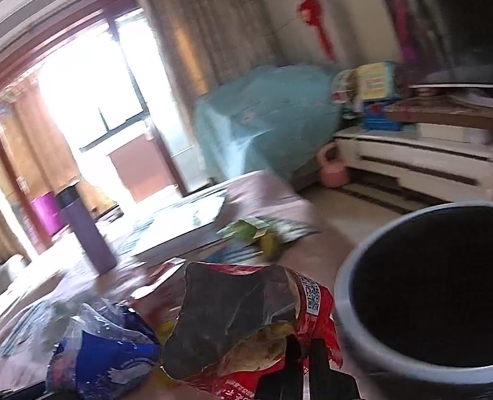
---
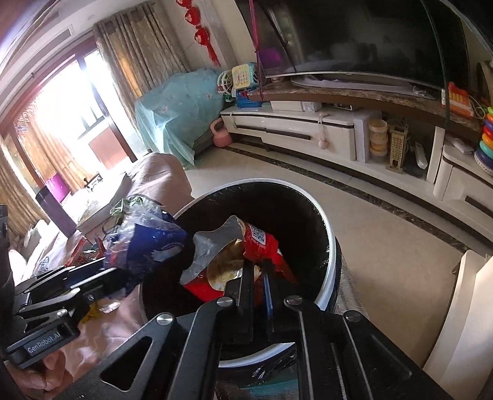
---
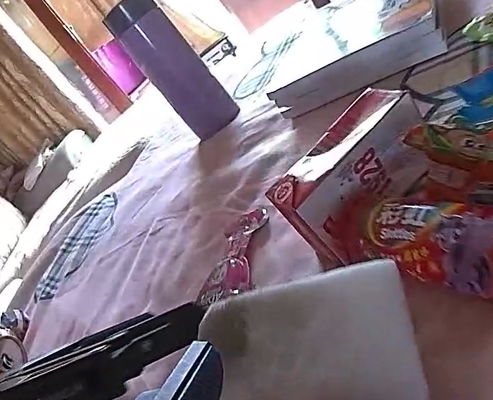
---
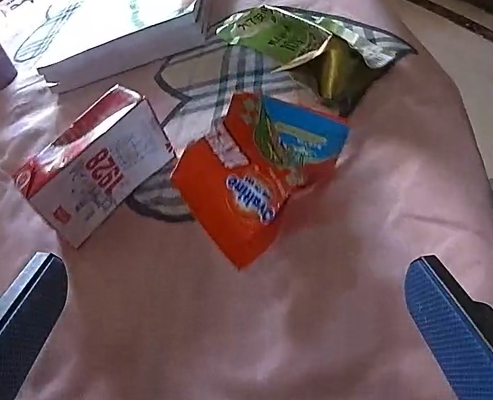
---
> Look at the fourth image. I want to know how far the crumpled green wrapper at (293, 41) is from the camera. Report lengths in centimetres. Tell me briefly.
Maybe 23.8 cm.
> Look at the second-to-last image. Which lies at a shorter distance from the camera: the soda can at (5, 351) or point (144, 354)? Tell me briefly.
Point (144, 354).
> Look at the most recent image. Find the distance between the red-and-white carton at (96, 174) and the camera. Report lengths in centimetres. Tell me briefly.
21.1 cm or so.
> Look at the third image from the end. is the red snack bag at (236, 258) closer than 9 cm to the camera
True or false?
False.
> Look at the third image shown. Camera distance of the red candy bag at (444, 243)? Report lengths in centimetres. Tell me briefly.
Its depth is about 14.7 cm.
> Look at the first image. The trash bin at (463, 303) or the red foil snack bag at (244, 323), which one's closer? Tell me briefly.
Pretty sure it's the red foil snack bag.
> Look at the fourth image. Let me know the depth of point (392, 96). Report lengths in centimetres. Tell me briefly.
Somewhere near 20.5 cm.
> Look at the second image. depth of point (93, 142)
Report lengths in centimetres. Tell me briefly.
Close to 265.2 cm.
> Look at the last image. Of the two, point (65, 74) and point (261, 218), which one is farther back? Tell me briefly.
Farther: point (65, 74)
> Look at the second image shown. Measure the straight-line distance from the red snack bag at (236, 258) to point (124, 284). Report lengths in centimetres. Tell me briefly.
roughly 9.4 cm
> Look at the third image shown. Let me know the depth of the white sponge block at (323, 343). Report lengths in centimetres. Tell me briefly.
Estimated at 13.8 cm.
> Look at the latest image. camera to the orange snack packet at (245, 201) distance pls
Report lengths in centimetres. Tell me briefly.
The orange snack packet at (245, 201) sits about 17.9 cm away.
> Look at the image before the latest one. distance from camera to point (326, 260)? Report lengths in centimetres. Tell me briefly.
Somewhere near 22.2 cm.
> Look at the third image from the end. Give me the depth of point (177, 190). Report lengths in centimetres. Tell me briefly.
40.0 cm.
